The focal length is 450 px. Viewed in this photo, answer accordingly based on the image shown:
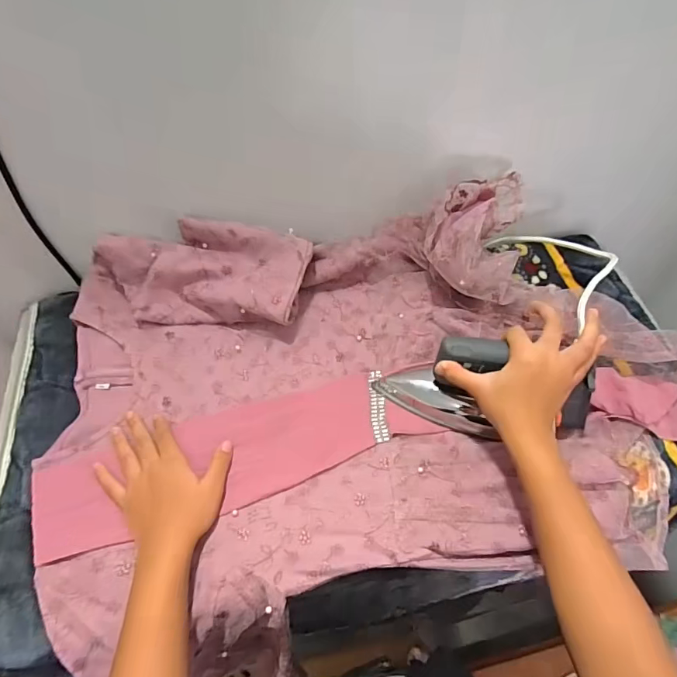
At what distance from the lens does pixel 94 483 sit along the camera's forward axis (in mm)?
451

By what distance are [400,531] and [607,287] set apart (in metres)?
0.447

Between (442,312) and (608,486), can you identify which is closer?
(608,486)

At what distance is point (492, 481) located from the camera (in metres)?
0.420

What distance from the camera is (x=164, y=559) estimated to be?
15.09 inches

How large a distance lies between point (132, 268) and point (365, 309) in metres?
0.278

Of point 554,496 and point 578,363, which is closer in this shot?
point 554,496

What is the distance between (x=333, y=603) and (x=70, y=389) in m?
0.371

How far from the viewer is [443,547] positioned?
397mm

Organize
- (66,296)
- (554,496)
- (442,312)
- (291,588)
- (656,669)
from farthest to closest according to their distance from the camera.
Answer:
(66,296) > (442,312) > (291,588) > (554,496) > (656,669)

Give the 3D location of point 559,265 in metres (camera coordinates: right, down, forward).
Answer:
(0.323, -0.101, 0.624)

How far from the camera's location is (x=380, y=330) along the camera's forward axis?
0.544 m

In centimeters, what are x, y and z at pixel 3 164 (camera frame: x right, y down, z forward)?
(-31.3, -15.9, 49.8)

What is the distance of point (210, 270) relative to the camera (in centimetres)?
55.4

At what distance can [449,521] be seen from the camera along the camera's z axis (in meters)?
0.414

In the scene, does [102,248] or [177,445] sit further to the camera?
[102,248]

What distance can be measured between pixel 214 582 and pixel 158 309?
31.4cm

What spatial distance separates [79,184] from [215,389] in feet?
0.845

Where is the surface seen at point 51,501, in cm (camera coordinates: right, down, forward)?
(-26.4, 15.8, 44.3)

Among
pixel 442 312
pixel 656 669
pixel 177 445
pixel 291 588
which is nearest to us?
pixel 656 669

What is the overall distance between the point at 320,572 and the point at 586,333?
0.329m

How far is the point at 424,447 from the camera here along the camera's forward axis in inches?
18.07

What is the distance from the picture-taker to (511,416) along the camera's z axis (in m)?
0.381
